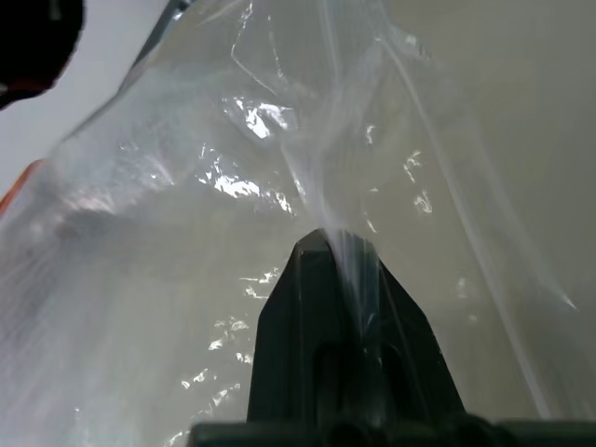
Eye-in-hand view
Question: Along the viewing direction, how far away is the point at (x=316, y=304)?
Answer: 6.7 cm

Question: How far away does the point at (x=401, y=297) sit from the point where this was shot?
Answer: 7.2 cm

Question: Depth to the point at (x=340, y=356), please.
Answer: 6.2 cm

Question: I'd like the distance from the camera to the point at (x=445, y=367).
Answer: 6.7 cm

